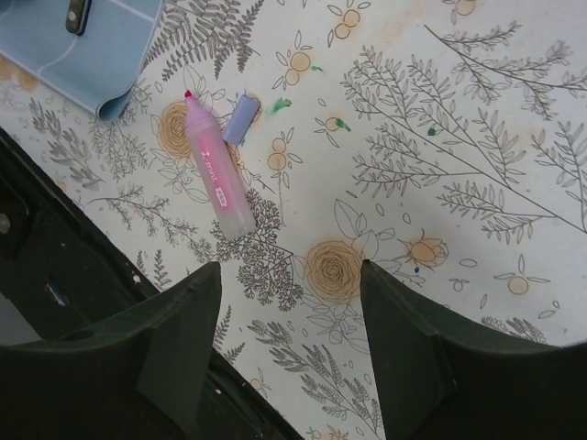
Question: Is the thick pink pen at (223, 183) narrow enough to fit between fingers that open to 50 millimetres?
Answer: Yes

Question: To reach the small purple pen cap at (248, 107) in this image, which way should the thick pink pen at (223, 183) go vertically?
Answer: Up

